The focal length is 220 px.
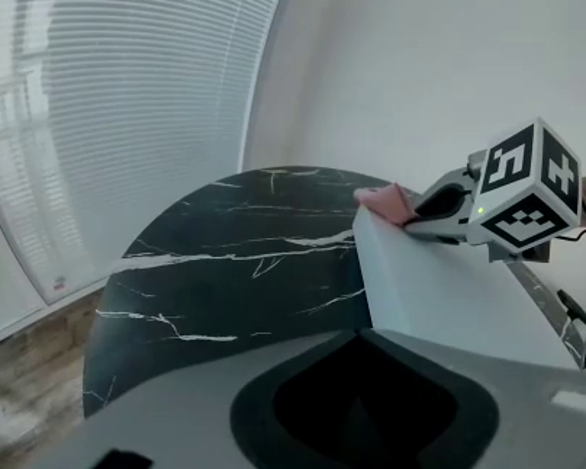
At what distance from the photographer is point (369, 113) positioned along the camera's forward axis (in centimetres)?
86.7

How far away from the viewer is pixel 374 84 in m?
0.795

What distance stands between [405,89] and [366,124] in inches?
9.43

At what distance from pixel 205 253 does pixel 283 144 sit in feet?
3.637

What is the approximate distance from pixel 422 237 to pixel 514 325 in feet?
0.502

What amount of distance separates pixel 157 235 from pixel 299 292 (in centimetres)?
18.3

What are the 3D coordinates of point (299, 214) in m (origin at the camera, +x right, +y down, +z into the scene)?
(0.010, -0.033, 0.360)

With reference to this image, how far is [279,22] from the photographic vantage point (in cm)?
75.0

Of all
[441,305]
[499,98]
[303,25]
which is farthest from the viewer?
[303,25]

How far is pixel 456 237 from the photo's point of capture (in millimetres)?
184

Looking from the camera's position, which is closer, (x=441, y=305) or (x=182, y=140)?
(x=441, y=305)

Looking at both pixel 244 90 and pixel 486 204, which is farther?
pixel 244 90

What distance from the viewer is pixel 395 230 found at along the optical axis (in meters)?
0.263

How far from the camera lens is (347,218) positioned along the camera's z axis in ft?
1.235

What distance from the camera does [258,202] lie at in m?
0.363

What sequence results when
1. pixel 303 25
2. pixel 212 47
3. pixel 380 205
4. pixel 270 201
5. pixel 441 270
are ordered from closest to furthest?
pixel 441 270 → pixel 380 205 → pixel 270 201 → pixel 212 47 → pixel 303 25

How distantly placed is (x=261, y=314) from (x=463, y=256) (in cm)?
26.7

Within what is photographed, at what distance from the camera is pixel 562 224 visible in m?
0.079

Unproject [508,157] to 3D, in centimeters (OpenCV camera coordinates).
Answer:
(15.7, -5.8, 10.5)

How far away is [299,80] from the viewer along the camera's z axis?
1011mm

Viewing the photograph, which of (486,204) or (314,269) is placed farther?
(314,269)

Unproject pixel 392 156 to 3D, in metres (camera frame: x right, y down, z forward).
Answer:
(0.428, -0.352, 0.858)

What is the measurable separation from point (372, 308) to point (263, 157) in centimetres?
113.3
